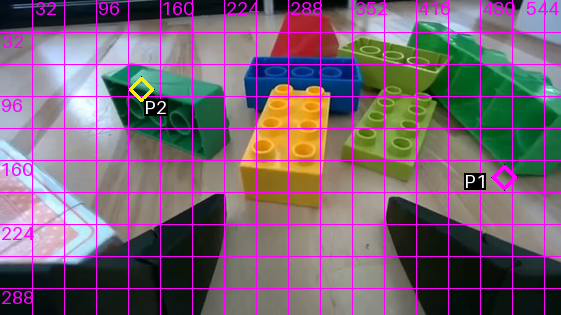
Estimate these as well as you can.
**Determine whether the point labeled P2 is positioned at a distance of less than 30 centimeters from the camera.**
Yes.

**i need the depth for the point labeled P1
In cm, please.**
12.3

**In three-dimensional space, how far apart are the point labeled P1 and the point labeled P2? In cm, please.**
16.6

